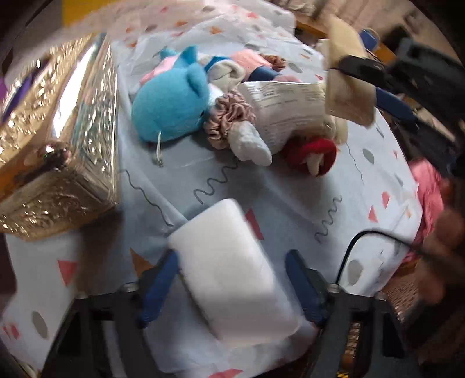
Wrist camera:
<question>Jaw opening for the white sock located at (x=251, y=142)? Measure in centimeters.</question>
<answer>2.5 cm</answer>
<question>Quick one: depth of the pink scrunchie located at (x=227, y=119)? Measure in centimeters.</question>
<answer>13.2 cm</answer>
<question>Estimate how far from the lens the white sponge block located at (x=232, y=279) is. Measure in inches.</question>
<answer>4.2 in</answer>
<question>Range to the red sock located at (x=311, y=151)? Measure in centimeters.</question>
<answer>14.7 cm</answer>
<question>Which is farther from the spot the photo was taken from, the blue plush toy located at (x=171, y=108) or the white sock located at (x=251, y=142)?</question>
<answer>the white sock</answer>
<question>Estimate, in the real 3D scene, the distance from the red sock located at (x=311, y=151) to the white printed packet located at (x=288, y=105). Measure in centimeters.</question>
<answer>5.0 cm</answer>
